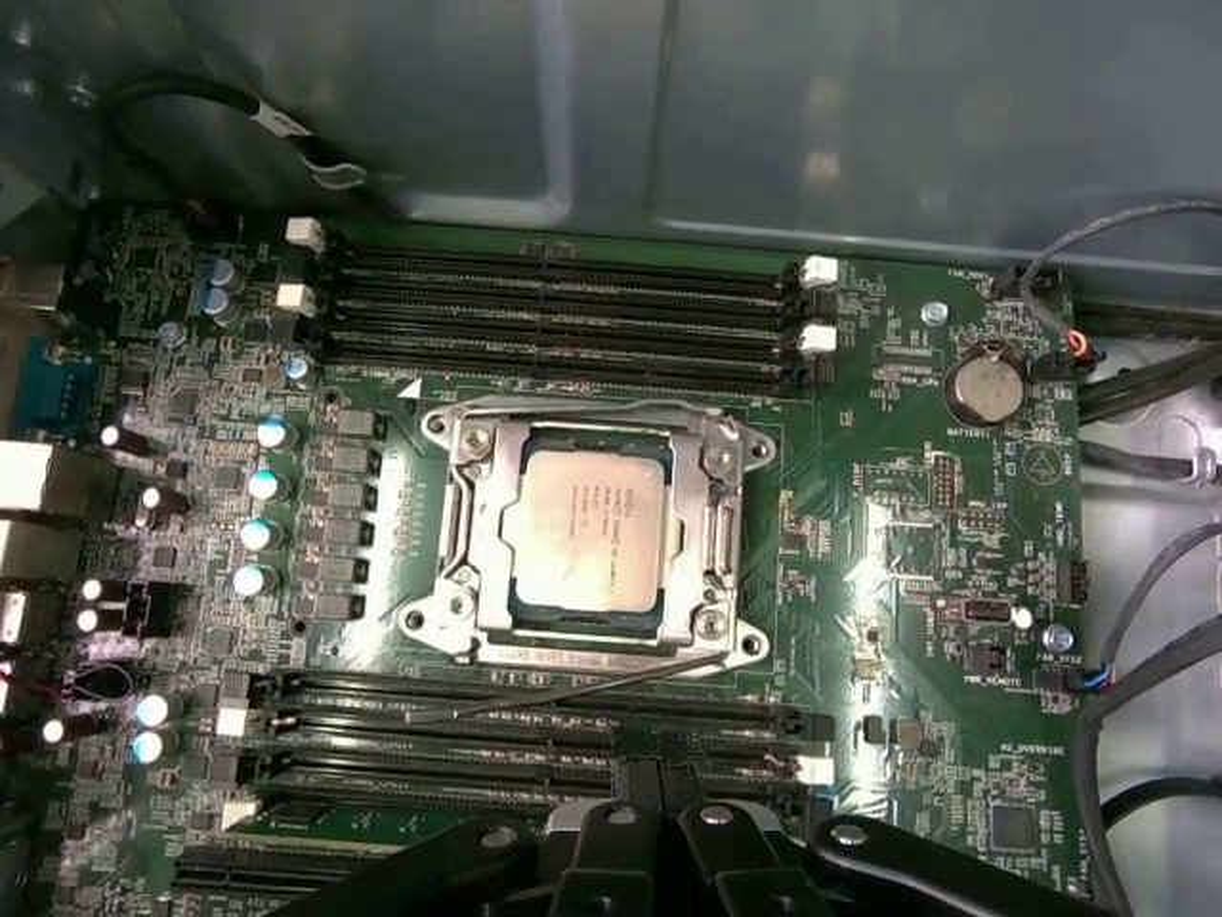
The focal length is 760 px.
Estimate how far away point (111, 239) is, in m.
0.228
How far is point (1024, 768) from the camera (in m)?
0.207
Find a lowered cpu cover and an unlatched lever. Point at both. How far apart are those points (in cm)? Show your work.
Lowered cpu cover: at (478, 533), depth ≈ 21.0 cm
Unlatched lever: at (573, 692), depth ≈ 20.6 cm
Difference across the image ≈ 5.1 cm
Depth difference = 21.0 - 20.6 = 0.4 cm
Total distance = √(difference across the image² + depth difference²) = √(5.1² + 0.4²) = 5.1 cm
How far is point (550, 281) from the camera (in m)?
0.227
